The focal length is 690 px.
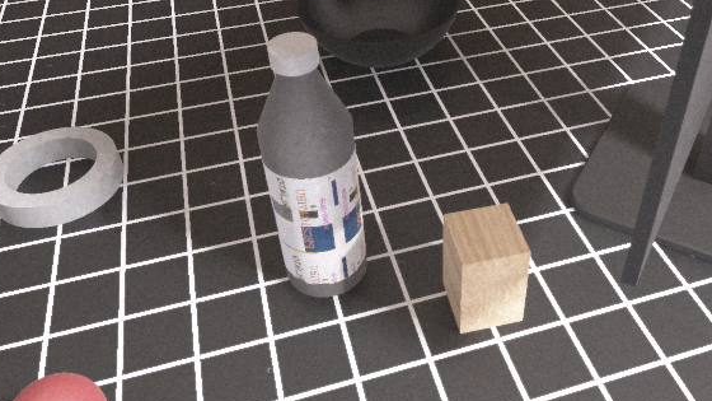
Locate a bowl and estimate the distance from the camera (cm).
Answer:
(378, 13), 82.5 cm

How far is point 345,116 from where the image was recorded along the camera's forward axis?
45.1cm

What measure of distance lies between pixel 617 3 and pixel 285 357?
2.030 feet

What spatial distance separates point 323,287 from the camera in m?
0.527

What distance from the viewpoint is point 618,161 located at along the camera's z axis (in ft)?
1.982

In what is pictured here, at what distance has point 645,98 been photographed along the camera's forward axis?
2.192ft

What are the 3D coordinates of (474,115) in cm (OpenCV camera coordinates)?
(12.0, -8.6, 68.6)

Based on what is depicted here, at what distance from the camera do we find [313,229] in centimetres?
48.5

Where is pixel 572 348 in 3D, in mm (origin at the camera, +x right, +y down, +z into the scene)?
(153, 105, 482)

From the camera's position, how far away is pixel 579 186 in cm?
58.5

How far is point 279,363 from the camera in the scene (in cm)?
49.7

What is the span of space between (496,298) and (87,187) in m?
0.361

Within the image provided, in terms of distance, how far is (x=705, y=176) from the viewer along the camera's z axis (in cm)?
57.1

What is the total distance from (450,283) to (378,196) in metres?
0.135

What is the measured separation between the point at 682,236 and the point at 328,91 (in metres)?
0.310
